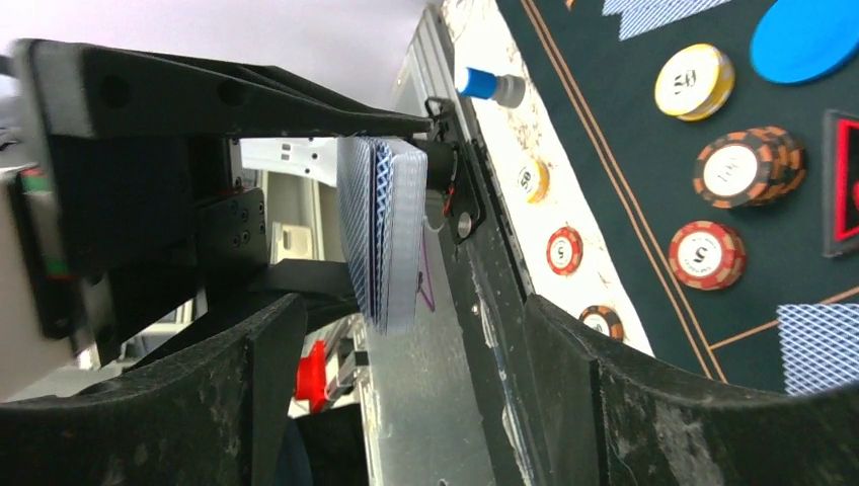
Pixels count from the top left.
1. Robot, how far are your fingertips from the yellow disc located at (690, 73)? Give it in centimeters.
23.0cm
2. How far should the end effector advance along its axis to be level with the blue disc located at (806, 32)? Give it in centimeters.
14.0cm
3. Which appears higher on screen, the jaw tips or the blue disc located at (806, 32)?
The blue disc located at (806, 32)
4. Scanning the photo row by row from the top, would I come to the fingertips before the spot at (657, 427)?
Yes
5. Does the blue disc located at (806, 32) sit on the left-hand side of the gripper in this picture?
No
